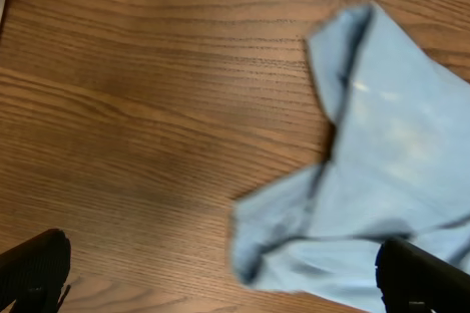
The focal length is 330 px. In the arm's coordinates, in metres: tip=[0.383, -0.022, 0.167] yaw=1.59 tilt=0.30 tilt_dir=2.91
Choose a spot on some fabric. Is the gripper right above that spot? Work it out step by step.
Fabric: at (430, 178)
Spot straight below the gripper: (208, 139)
Error right in the picture ≈ 0.181 m
Error up in the picture ≈ -0.030 m
Picture right, in the arm's axes = (cos(yaw), sin(yaw)) = (cos(1.59), sin(1.59)) = (-0.019, 1.000)
Picture up, in the arm's axes = (-sin(yaw), cos(yaw)) = (-1.000, -0.019)
Move = error right × picture right + error up × picture up = 0.181 × (-0.019, 1.000) + (-0.030) × (-1.000, -0.019) = (0.027, 0.182) m
Target = tip + move = (0.383, -0.022) + (0.027, 0.182) = (0.410, 0.160) m
Distance to move = √(0.027² + 0.182²) = 0.184 m
Lined up (within 0.02 m)? 0.184 ≥ 0.02, so no
